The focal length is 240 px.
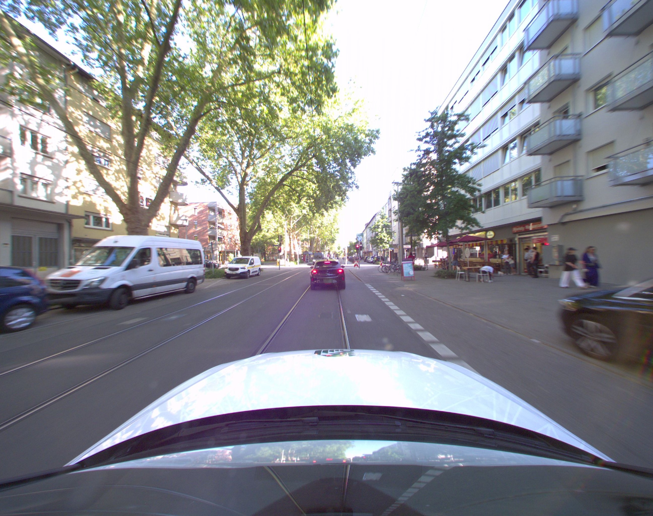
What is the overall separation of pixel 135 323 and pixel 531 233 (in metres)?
20.6

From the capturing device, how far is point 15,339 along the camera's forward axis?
16.8 feet

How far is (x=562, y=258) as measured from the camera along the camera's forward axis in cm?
977

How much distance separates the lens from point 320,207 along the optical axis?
29316 millimetres

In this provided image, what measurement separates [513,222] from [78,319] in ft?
71.9

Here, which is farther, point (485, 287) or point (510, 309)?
point (485, 287)

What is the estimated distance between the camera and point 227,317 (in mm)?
6465

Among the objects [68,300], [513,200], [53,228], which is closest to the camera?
[68,300]

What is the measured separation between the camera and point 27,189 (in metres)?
16.4

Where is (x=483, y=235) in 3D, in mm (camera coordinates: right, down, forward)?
(13261, -1770, 21281)

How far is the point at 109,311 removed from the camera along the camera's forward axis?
307 inches

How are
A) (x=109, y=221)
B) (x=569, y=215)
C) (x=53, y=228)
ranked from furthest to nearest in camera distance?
(x=109, y=221), (x=53, y=228), (x=569, y=215)

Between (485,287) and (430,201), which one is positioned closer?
(485,287)

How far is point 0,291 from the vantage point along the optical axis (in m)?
5.39

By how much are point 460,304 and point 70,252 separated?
2615 centimetres

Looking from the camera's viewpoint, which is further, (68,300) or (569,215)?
(569,215)

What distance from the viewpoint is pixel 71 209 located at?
62.0 ft

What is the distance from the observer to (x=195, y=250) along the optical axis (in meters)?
12.4

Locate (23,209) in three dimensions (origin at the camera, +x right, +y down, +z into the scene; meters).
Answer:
(-18.50, -2.78, 14.70)

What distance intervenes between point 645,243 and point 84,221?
33.6m

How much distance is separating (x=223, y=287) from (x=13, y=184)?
15098mm

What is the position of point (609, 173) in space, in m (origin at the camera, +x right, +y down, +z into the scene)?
(10.27, -3.04, 9.02)

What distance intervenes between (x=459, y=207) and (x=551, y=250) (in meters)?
5.08
